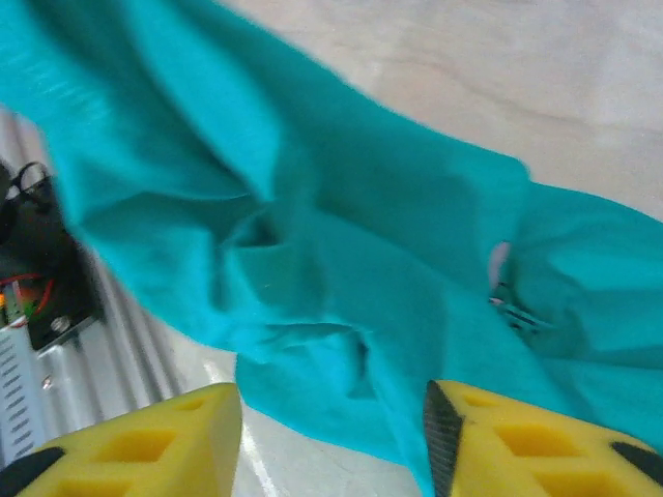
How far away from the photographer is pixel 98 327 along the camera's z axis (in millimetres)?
364

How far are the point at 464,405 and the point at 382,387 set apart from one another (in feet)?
0.433

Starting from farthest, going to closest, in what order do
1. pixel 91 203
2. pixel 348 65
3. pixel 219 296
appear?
pixel 348 65, pixel 219 296, pixel 91 203

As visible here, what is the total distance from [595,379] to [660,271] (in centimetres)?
8.0

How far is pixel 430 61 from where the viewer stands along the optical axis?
15.80 inches

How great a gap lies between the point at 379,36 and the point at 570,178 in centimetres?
24.6

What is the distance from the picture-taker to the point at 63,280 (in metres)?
0.384

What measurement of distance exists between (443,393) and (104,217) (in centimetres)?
10.7

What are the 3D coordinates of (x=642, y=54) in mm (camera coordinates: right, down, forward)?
(273, -169, 349)

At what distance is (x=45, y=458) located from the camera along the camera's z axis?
0.201 ft

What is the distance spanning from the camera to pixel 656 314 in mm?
233

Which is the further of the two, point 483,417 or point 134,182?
point 134,182

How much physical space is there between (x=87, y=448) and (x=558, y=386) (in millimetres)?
239

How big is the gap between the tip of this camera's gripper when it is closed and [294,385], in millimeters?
179

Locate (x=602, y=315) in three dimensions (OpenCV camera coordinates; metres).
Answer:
(0.167, 0.040, 0.244)

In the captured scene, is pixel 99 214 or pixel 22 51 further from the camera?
pixel 99 214

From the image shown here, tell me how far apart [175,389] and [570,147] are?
375mm

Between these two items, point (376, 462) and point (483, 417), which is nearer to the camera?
point (483, 417)

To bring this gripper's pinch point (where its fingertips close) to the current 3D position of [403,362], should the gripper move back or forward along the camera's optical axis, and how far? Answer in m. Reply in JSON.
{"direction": "forward", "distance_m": 0.103}

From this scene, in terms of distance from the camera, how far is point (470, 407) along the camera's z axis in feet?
0.247

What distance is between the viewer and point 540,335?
0.247m

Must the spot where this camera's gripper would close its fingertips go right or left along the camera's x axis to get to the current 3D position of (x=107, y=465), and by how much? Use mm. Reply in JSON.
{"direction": "left", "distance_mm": 34}

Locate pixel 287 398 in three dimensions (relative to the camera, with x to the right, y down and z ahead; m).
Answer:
(-0.025, 0.096, 0.263)

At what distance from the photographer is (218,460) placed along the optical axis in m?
0.077

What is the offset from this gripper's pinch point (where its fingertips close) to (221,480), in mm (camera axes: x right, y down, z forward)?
(-22, 10, -14)

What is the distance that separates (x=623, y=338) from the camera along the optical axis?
23.3cm

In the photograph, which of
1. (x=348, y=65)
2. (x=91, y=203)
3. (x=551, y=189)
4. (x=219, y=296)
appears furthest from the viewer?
(x=348, y=65)
